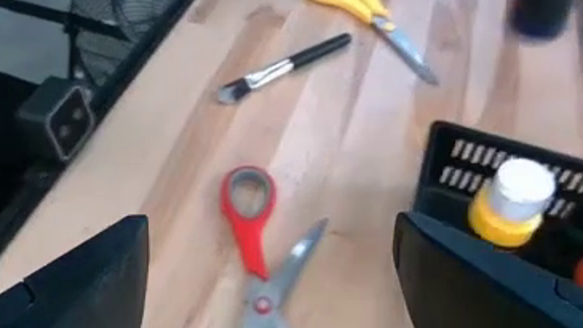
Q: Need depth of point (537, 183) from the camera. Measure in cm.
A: 27.2
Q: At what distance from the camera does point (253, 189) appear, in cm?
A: 37.6
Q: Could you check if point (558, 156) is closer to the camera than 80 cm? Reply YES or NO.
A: YES
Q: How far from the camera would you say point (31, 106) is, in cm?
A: 33.4
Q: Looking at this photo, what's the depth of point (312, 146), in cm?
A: 40.8
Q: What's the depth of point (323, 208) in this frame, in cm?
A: 37.3
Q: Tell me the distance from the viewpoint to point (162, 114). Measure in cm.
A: 41.3
